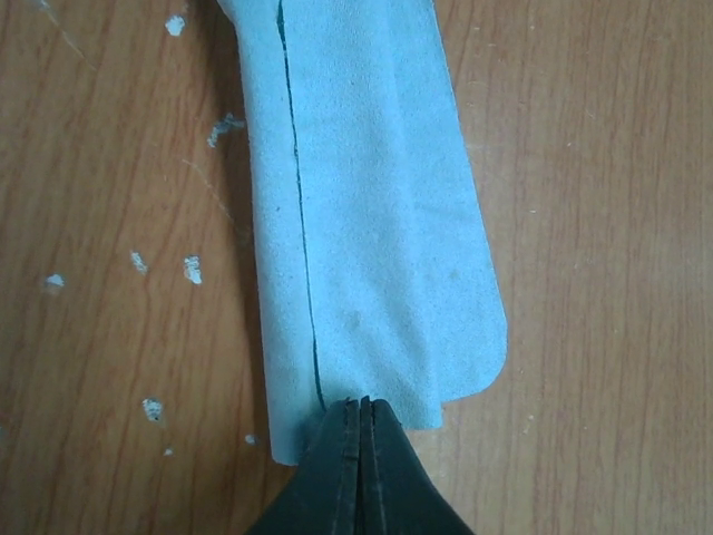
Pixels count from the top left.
Operator: Going by depth from the camera, is pixel (584, 360) the nearer one relative to pixel (207, 213)? Write 1 for yes and 0 for no.
Robot: 0
Operator: Depth estimate for the folded pale blue cloth seen at (369, 223), please. Give it in cm.
Robot: 10.1
Operator: How far is pixel (498, 46) from me, looking through this camera in cm?
Robot: 12.1
Operator: Which one is closer to the lens, pixel (236, 116) or pixel (394, 455), in this image?
Robot: pixel (394, 455)
Operator: Pixel (511, 323) is how far from the camera in cm?
Robot: 11.3
